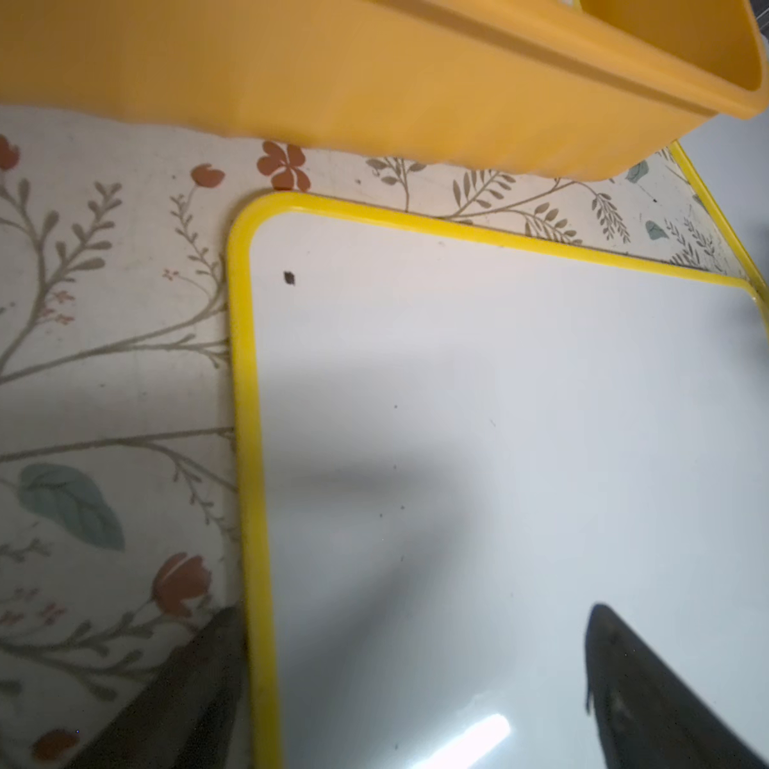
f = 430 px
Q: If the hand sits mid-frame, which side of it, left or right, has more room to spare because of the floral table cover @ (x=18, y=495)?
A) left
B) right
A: B) right
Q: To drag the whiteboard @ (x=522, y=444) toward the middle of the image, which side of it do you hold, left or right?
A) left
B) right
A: A) left
